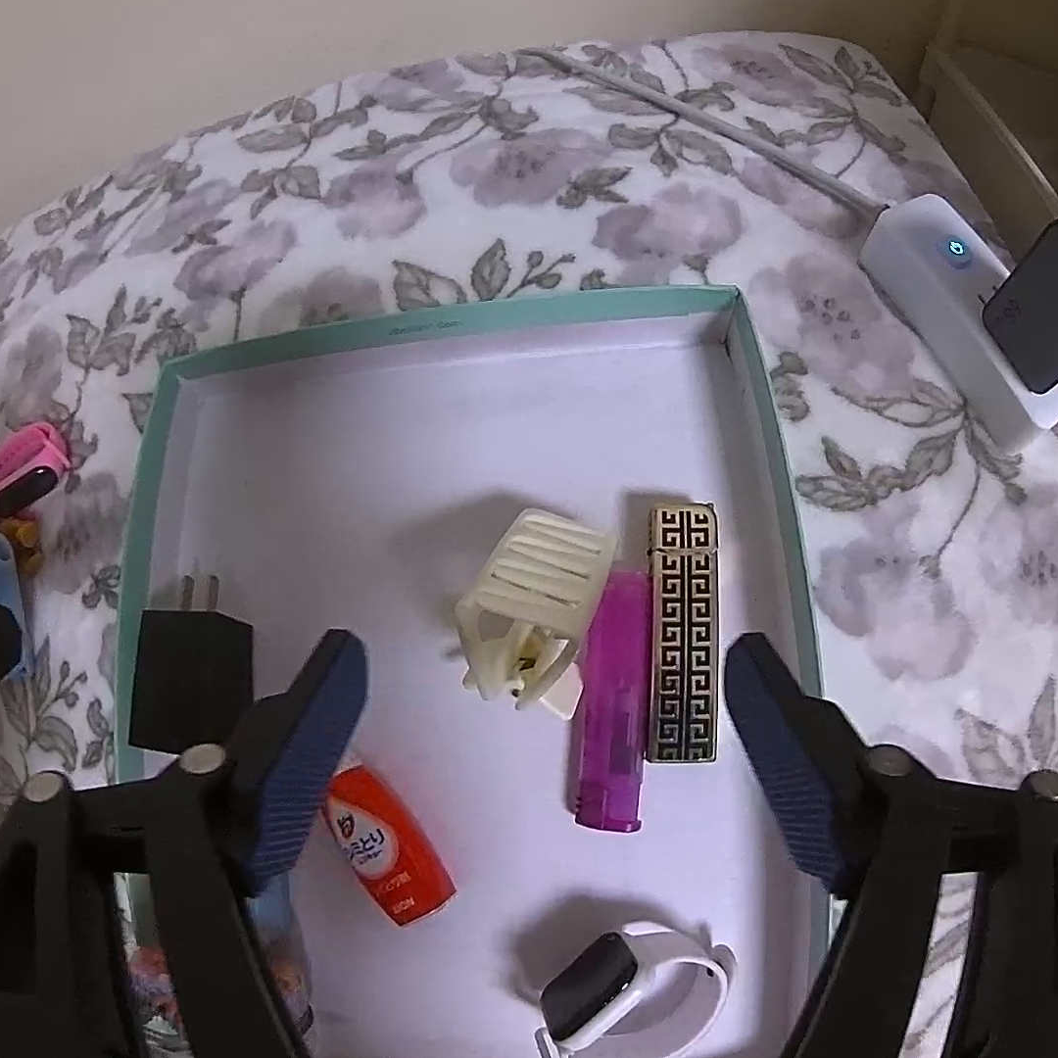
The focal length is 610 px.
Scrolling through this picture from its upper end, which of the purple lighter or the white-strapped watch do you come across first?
the purple lighter

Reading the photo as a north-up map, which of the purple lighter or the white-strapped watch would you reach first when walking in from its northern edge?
the purple lighter

